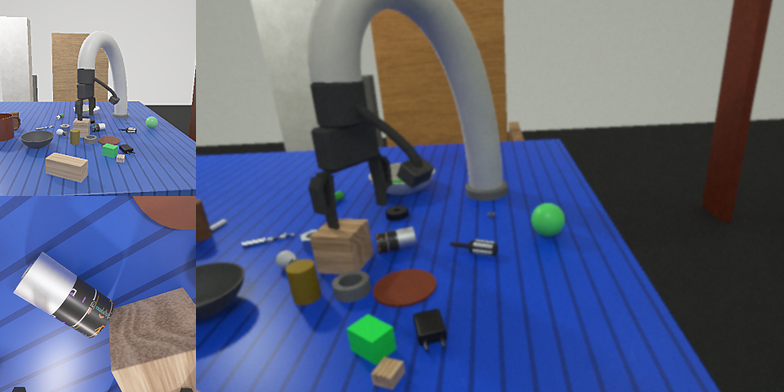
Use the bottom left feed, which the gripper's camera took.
Could you work out the distance between the block at pixel (166, 349) and the battery at pixel (64, 296)? Answer in metres. Answer: 0.068 m
What's nearer the camera in this picture, pixel (9, 343) or the block at pixel (166, 349)? Answer: the block at pixel (166, 349)
What is the distance between the camera and the battery at pixel (64, 296)? Answer in metres. Answer: 0.130 m
Quick one: depth of pixel (18, 233)? Answer in metres. Answer: 0.141 m
